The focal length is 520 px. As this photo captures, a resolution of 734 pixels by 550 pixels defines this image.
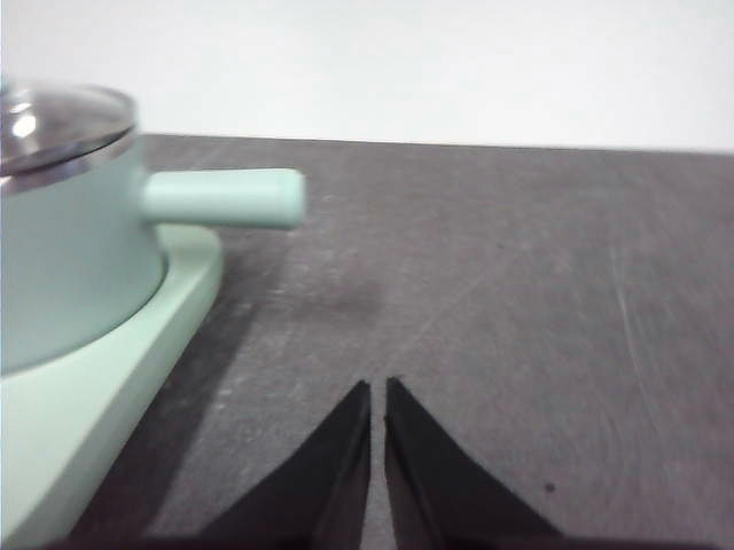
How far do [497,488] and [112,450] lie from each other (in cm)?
20.3

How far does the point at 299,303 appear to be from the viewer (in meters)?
0.380

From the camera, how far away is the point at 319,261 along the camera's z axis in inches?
16.99

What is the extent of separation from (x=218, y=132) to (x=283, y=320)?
0.465 meters

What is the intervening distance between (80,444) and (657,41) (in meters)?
0.700

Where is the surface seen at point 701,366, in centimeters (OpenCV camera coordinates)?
(20.1, 5.8, 32.1)

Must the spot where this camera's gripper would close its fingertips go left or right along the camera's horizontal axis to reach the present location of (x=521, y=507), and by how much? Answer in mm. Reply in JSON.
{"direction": "right", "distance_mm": 19}

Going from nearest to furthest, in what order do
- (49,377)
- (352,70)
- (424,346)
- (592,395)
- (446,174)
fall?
(49,377)
(592,395)
(424,346)
(446,174)
(352,70)

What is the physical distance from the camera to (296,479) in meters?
0.079

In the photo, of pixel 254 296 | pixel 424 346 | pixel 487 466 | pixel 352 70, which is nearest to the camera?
pixel 487 466

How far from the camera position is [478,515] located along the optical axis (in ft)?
0.230

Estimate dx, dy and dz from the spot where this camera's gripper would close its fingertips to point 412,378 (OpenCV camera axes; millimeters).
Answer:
(21, 34, 188)

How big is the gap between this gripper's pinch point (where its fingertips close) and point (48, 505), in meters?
0.143

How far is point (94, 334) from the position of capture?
0.253 meters

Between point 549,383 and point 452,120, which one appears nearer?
point 549,383

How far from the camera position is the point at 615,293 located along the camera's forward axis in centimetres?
39.0

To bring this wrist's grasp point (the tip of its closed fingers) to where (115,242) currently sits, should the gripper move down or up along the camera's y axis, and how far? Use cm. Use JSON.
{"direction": "up", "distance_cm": 4.5}

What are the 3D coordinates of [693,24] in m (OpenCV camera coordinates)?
(0.370, -0.291, 0.603)

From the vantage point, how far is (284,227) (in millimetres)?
266

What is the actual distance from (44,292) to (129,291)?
0.140 ft

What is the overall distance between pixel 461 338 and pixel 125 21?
618 mm

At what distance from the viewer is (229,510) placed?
7.2 centimetres

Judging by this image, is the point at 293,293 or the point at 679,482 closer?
the point at 679,482

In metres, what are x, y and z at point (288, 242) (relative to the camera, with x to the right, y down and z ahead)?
(-0.078, -0.028, 0.462)

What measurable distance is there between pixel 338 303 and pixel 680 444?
8.90 inches

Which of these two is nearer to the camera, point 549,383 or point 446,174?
point 549,383

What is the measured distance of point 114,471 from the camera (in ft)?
0.837
